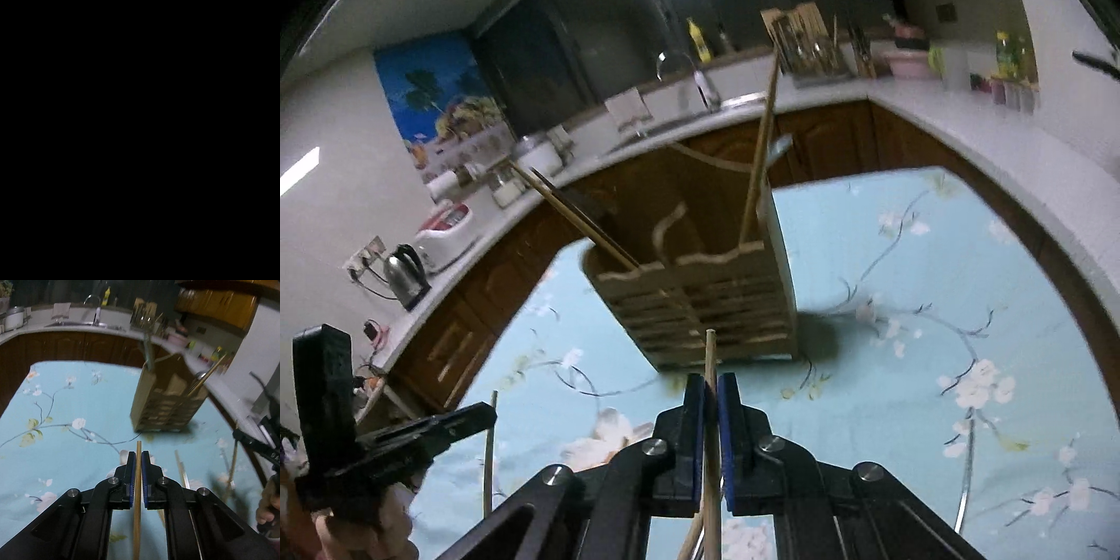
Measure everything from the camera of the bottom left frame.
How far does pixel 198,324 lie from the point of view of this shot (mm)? around 1357 millimeters
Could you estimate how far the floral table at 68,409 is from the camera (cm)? around 30.4 centimeters
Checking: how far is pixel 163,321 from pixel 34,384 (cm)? around 179.0 centimeters
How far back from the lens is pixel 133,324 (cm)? around 129.1 centimeters
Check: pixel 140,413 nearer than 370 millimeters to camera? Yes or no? yes
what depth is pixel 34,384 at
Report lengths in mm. around 323 millimeters
